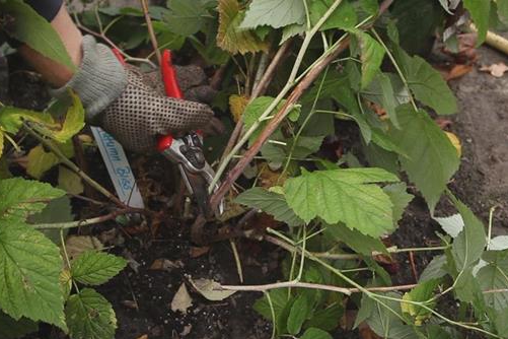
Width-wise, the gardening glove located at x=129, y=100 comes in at 8.1 centimeters.
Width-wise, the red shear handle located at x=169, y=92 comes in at 1.9 centimeters.
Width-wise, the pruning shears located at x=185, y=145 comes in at 4.9 centimeters.
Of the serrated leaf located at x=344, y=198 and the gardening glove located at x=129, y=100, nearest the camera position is the serrated leaf.
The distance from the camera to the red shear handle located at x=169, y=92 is 111.8 centimeters.
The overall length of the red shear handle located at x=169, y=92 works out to 12.8 centimeters.
